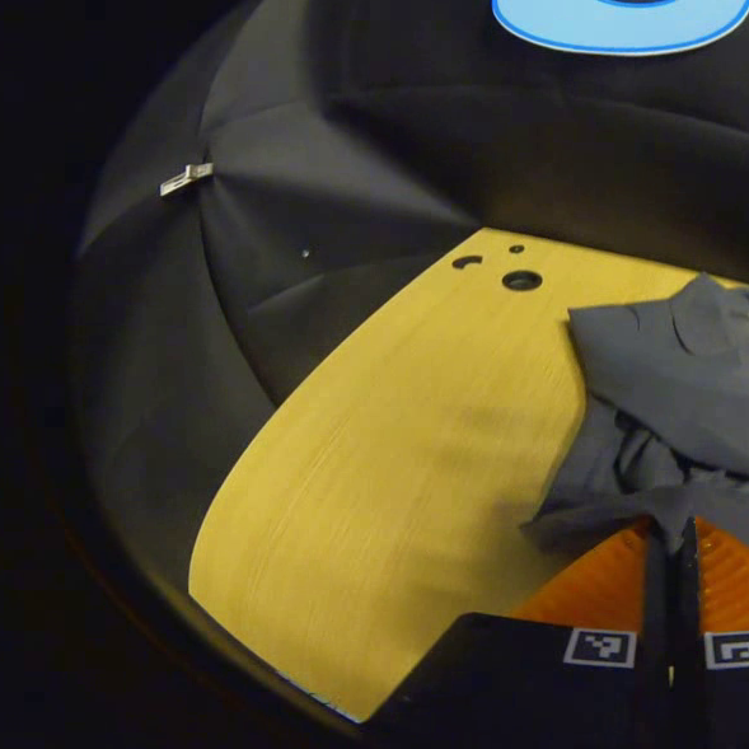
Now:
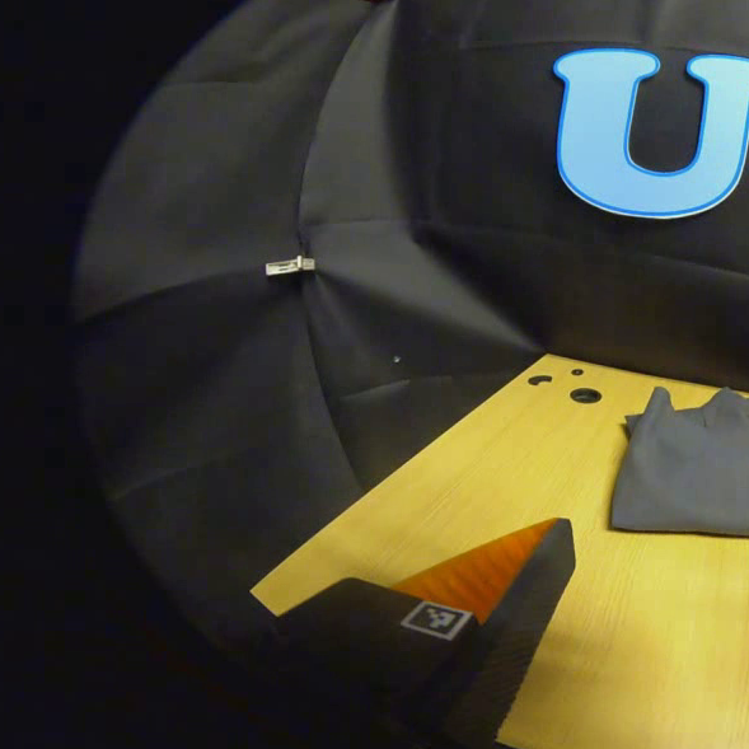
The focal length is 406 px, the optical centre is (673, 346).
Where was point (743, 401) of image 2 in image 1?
[724, 292]
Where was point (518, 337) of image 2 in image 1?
[447, 211]
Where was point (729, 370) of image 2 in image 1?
[710, 250]
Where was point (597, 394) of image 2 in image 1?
[536, 278]
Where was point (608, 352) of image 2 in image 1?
[558, 225]
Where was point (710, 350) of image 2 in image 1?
[687, 225]
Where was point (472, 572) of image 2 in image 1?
on the gripper
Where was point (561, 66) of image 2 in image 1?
out of view
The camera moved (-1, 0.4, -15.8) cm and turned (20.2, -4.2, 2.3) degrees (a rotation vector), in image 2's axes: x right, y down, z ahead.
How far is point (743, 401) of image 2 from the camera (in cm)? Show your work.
In image 1: (724, 292)
Lens distortion: too large to triangulate
Depth by eye ~ 69.6 cm
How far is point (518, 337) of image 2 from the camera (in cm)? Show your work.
In image 1: (447, 211)
Lens distortion: too large to triangulate
Depth by eye ~ 77.3 cm
